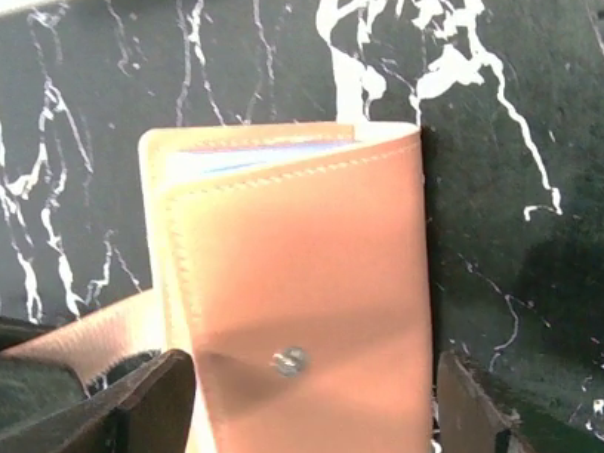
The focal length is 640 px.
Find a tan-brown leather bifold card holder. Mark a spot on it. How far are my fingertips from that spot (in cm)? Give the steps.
Where the fingertips would meet: pixel (310, 365), depth ≈ 14.9 cm
Tan-brown leather bifold card holder: pixel (284, 205), depth ≈ 15.3 cm
Ahead = object depth - fingertip depth = 15.3 - 14.9 = 0.4 cm
Right of the fingertips ≈ -0.6 cm
Down from the fingertips ≈ -3.8 cm
Total distance = sqrt(ahead^2 + right^2 + down^2) = sqrt(0.4^2 + (-0.6)^2 + (-3.8)^2) = 3.9 cm
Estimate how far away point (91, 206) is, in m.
0.28
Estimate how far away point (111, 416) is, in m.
0.10
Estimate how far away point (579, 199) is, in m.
0.16
